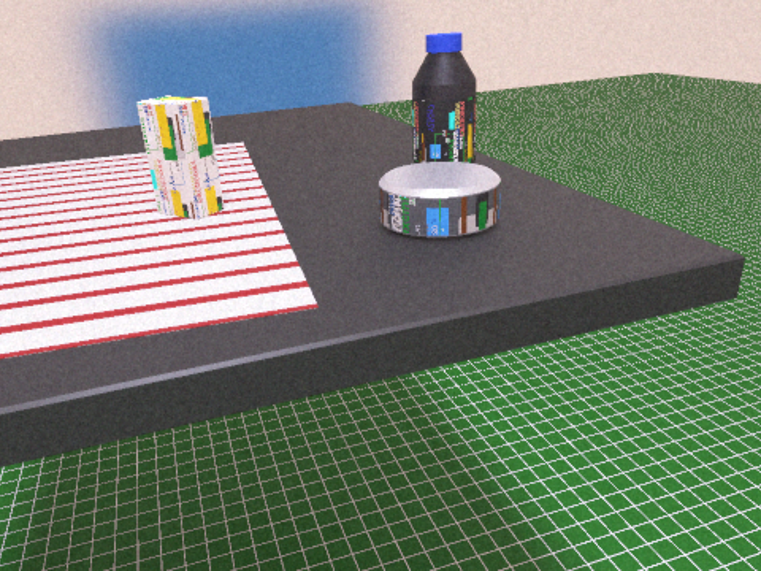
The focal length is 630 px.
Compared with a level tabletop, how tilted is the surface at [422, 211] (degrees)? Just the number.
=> 90
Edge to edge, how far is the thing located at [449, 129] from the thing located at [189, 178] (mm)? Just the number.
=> 170
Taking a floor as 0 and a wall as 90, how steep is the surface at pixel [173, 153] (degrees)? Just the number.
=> 90
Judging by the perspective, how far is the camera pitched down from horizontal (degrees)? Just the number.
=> 24
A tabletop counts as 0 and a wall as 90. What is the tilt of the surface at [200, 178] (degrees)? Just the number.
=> 90
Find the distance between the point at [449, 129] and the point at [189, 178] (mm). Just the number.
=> 215
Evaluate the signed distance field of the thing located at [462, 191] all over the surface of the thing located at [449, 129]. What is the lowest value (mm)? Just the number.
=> 53
